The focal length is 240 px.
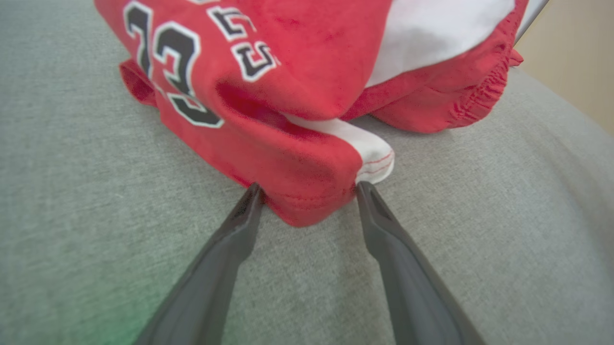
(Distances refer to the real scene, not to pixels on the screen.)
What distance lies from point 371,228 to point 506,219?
0.102m

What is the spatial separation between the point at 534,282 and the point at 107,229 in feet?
0.595

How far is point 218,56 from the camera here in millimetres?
57

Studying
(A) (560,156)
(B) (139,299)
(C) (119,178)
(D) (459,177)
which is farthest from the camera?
(A) (560,156)

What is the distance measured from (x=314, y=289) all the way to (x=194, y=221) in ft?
0.162

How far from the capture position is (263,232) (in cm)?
8.9

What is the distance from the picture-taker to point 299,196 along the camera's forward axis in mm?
83

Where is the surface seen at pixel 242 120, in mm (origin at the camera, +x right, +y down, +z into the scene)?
(-17, -13, 64)

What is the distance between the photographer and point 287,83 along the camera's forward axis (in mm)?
67

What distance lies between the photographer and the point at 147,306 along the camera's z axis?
6.7 cm

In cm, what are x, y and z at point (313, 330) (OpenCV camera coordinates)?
(0.3, 5.3, 7.4)

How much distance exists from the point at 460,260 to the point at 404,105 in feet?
0.265

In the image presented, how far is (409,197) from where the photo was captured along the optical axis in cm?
11.8

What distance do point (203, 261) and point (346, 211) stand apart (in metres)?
0.061

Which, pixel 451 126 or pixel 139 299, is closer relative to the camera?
pixel 139 299

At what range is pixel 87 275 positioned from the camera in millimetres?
68

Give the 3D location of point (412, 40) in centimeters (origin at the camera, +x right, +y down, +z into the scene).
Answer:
(4.1, -4.9, 8.8)

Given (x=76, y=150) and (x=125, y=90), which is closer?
(x=76, y=150)

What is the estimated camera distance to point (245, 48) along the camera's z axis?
0.061m

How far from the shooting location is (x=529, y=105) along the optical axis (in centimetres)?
25.0

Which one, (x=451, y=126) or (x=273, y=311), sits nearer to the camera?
(x=273, y=311)

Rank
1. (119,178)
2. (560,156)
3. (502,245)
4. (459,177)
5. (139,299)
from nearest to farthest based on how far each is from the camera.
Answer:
(139,299) < (119,178) < (502,245) < (459,177) < (560,156)

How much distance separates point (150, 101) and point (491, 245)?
180 mm
